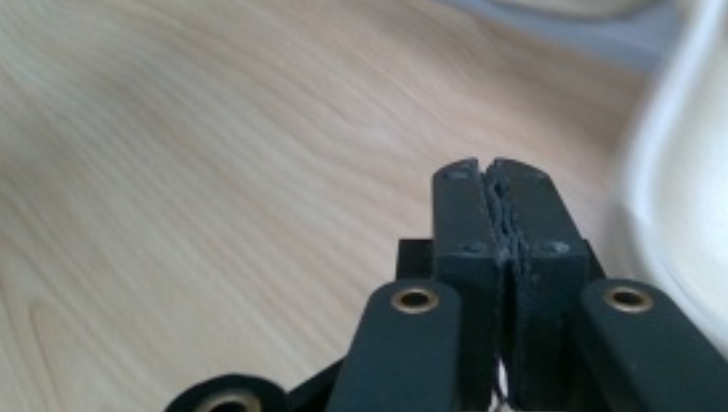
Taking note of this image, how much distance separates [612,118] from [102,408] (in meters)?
0.192

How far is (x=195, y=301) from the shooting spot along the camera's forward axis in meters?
0.206

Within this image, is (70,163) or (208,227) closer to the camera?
(208,227)

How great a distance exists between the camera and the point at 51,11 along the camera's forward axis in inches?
13.24

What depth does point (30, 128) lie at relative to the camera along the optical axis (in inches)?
11.21

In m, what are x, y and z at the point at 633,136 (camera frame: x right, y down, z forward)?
(0.091, -0.023, 0.184)

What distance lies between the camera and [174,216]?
0.229m

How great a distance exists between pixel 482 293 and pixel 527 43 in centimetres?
16.8

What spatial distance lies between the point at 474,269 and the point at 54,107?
269 mm

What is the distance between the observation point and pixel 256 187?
224 millimetres

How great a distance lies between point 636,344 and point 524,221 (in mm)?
25

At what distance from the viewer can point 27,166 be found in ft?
0.888

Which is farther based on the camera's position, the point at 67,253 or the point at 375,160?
the point at 67,253

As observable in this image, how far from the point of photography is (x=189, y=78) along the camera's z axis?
0.270 meters

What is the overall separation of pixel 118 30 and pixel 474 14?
184mm

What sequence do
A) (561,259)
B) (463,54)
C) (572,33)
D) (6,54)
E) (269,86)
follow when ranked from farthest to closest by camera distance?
(6,54) → (269,86) → (463,54) → (572,33) → (561,259)

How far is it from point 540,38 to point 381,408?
0.644 ft

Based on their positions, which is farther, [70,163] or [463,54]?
[70,163]

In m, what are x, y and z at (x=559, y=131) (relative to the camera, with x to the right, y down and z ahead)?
(0.069, -0.026, 0.194)

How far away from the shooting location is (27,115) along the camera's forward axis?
29.1 centimetres

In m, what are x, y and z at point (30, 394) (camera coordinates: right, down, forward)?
(-0.108, 0.062, 0.207)

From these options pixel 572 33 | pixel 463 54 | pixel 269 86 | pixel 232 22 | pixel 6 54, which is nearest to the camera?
pixel 572 33

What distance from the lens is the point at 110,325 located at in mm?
212
